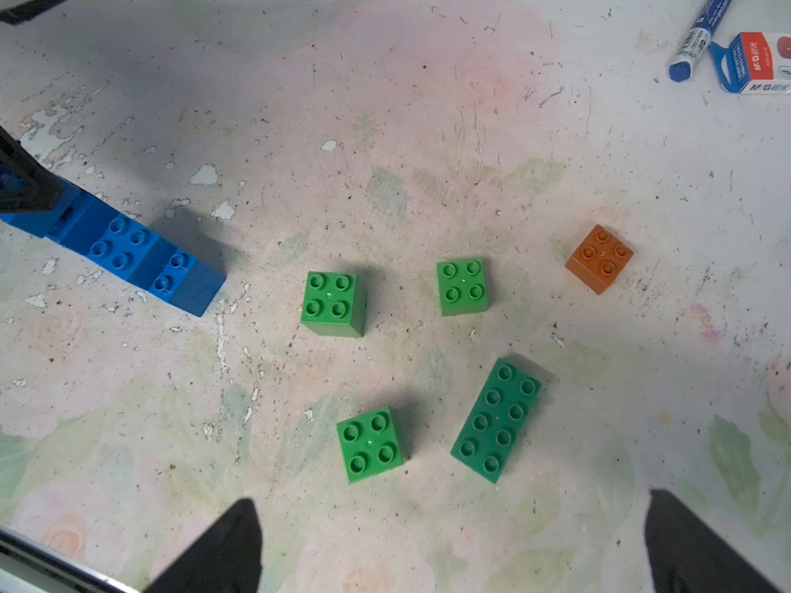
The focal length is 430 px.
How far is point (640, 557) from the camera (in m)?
0.26
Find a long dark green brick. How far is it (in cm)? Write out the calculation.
Pixel: (497, 420)
Edge pixels: (472, 408), (521, 432)
Size in the image = √((521 - 472)² + (432 - 408)²) = 55 px
True size ≈ 3.2 cm
Distance = focal length × true size / size in the image = 430 × 3.2 / 55 = 25.0 cm
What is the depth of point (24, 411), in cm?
28.8
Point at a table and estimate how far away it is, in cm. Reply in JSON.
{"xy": [486, 69], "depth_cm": 36.9}
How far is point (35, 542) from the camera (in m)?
0.27
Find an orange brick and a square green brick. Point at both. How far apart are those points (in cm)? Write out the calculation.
Orange brick: pixel (599, 258), depth ≈ 29.3 cm
Square green brick: pixel (371, 443), depth ≈ 24.3 cm
Gap in the image plane ≈ 17.7 cm
Depth gap = 29.3 - 24.3 = 5.0 cm
Distance = √(gap in the image plane² + depth gap²) = √(17.7² + 5.0²) = 18.4 cm
